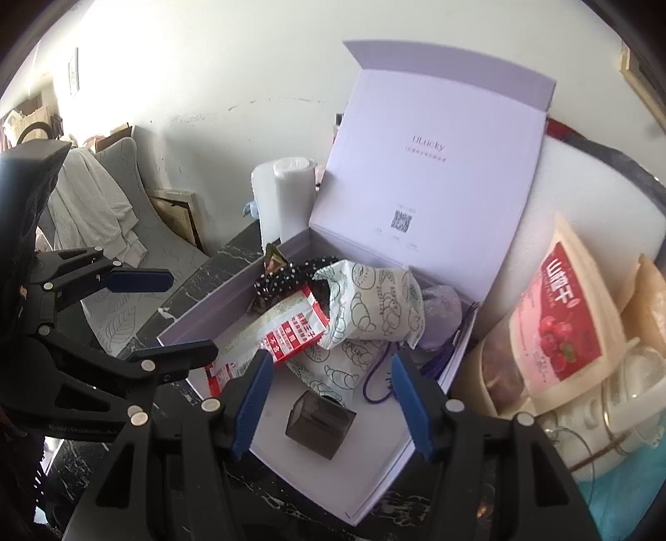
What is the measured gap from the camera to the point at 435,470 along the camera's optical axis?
0.17m

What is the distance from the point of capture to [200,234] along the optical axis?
87.8cm

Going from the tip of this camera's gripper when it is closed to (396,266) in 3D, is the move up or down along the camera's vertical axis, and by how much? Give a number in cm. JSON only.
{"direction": "up", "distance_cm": 6.0}

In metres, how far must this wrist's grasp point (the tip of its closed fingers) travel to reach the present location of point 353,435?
0.12

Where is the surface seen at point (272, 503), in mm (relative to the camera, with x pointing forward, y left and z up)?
(153, 49, -181)

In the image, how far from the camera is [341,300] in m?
0.21

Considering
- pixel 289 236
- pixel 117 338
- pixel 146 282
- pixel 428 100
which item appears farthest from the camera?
pixel 117 338

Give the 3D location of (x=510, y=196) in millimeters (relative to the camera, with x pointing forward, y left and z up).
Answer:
(189, -171, 88)

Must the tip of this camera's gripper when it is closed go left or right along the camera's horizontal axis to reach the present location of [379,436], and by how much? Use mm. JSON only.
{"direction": "right", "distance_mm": 41}

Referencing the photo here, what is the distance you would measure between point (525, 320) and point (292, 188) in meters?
0.28

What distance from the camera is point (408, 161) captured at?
0.776 ft

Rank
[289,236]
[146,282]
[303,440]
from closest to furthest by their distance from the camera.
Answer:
[146,282] < [303,440] < [289,236]

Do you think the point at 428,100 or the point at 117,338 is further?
the point at 117,338

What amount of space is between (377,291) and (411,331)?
4.6cm

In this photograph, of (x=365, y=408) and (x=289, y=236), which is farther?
(x=289, y=236)

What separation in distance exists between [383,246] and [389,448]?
205mm

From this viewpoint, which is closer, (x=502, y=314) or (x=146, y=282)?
(x=146, y=282)

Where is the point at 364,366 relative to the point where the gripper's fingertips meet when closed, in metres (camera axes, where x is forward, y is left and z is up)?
(0.085, -0.027, -0.031)

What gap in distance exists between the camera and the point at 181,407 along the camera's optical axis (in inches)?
8.13

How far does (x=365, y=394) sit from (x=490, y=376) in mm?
113

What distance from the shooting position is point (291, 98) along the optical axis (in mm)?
420

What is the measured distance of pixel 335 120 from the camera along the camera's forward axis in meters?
0.42

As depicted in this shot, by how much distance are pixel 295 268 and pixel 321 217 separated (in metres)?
0.10

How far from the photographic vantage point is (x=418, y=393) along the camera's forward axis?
84 mm

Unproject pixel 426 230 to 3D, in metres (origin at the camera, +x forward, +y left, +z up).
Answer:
(0.243, -0.096, 0.058)

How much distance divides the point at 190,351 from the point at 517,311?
23.4 cm

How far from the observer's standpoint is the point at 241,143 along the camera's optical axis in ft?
1.78
